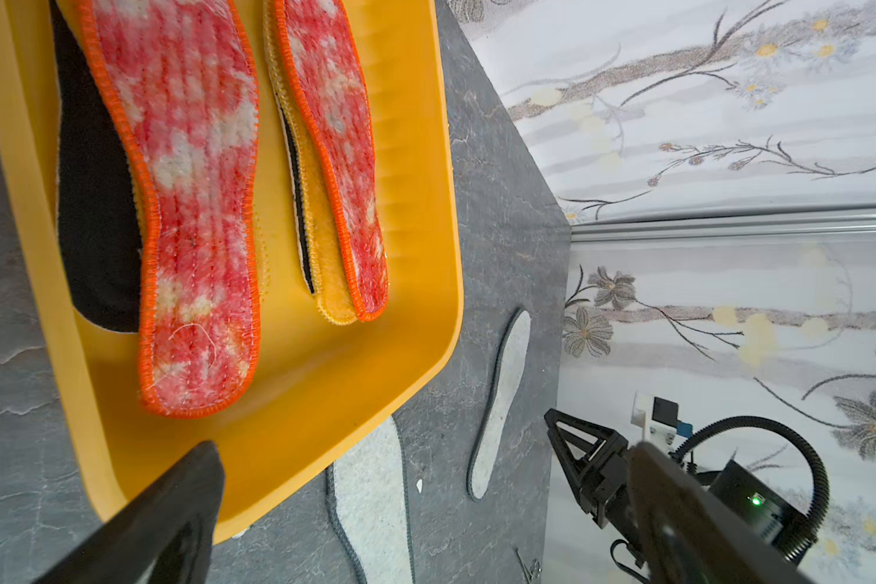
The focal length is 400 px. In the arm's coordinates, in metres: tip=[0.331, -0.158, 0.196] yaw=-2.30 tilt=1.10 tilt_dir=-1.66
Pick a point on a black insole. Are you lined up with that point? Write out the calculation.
Black insole: pixel (99, 234)
Spot straight below the gripper: (141, 381)
Offset right in the picture ~ -0.015 m
Offset up in the picture ~ 0.062 m
Picture right, in the arm's axes = (cos(yaw), sin(yaw)) = (cos(-2.30), sin(-2.30)) = (-0.666, -0.746)
Picture up, in the arm's axes = (-sin(yaw), cos(yaw)) = (0.746, -0.666)
Move = offset right * picture right + offset up * picture up = -0.015 * (-0.666, -0.746) + 0.062 * (0.746, -0.666) = (0.056, -0.030) m
Target = tip + move = (0.331, -0.158) + (0.056, -0.030) = (0.387, -0.188) m
Length of the move = sqrt(0.056**2 + (-0.030)**2) = 0.064 m
Lined up (within 0.02 m)? 0.064 >= 0.02, so no
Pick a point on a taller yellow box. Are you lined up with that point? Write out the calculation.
Taller yellow box: pixel (335, 376)
Spot straight below the gripper: (141, 381)
Offset right in the picture ~ 0.116 m
Offset up in the picture ~ -0.019 m
Picture right, in the arm's axes = (cos(yaw), sin(yaw)) = (cos(-2.30), sin(-2.30)) = (-0.666, -0.746)
Picture up, in the arm's axes = (-sin(yaw), cos(yaw)) = (0.746, -0.666)
Move = offset right * picture right + offset up * picture up = 0.116 * (-0.666, -0.746) + (-0.019) * (0.746, -0.666) = (-0.091, -0.074) m
Target = tip + move = (0.331, -0.158) + (-0.091, -0.074) = (0.240, -0.232) m
Length of the move = sqrt((-0.091)**2 + (-0.074)**2) = 0.117 m
Lined up (within 0.02 m)? 0.117 >= 0.02, so no
